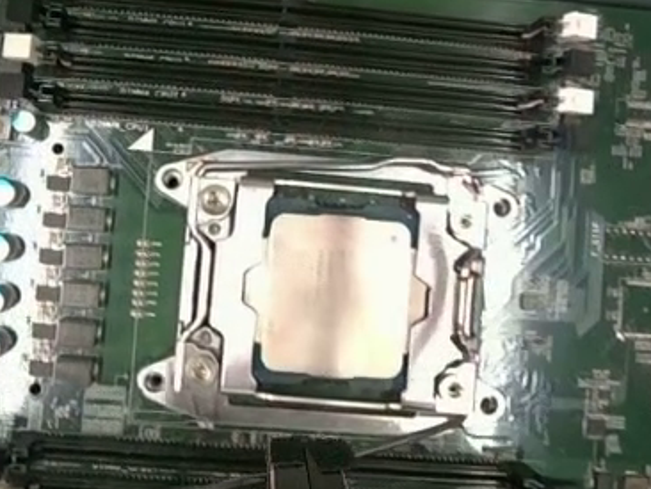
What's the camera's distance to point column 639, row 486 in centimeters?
It's 21.3 cm away.
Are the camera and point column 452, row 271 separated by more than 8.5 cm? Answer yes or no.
Yes
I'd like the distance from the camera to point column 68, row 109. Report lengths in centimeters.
18.5 cm or so.
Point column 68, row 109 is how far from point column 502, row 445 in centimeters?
I get 15.3 cm.
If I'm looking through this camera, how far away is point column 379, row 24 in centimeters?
Depth: 19.9 cm.
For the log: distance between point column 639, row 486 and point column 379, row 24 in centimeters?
I'd say 15.1 cm.
